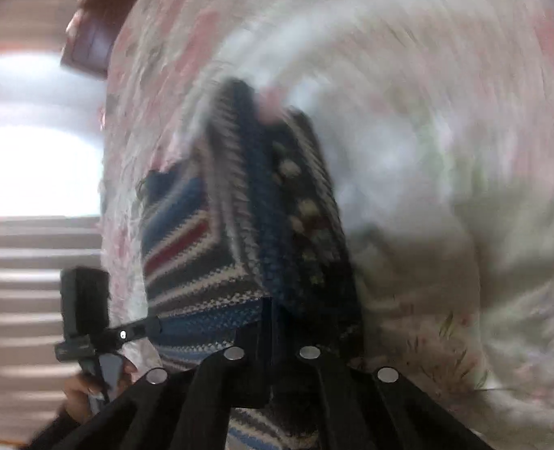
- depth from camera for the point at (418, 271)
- around 9.3 centimeters
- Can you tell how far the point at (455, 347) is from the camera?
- around 7.5 centimeters
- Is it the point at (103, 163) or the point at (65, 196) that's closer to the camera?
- the point at (103, 163)
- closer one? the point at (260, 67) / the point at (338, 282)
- the point at (338, 282)
